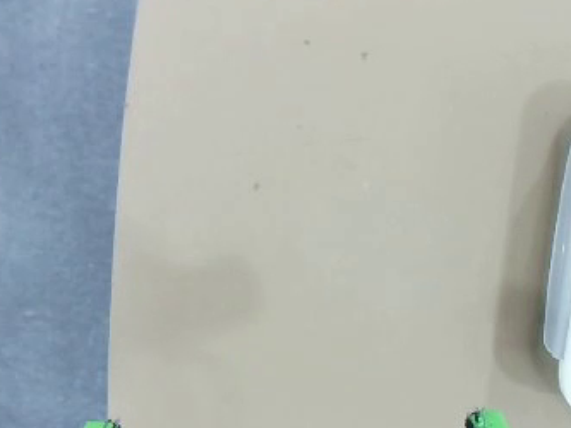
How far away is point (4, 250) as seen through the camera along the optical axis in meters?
1.196

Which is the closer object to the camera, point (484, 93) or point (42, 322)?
point (484, 93)

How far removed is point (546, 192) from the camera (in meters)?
0.358

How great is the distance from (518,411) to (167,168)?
0.263 m

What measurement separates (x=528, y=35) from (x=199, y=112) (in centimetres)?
20.3

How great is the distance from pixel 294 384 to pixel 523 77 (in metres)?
0.230

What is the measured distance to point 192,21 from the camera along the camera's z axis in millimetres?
338

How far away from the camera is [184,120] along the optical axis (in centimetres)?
34.0

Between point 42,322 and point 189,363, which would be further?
point 42,322

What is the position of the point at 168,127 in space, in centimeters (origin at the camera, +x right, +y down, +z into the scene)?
(-6.5, -4.8, 34.0)

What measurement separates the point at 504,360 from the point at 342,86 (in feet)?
0.635

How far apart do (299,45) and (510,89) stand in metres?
0.129

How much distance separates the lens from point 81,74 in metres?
1.197

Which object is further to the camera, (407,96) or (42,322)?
(42,322)

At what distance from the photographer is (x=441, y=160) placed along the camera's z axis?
35.2 centimetres

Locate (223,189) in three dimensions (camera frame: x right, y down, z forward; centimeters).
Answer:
(-3.4, -1.4, 34.4)

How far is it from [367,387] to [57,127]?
1023 millimetres

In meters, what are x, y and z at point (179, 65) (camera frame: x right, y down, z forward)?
(-0.060, -0.083, 0.338)

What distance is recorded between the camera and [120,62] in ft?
3.938

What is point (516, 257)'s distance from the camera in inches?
14.10

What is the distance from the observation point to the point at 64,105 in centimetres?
119.7
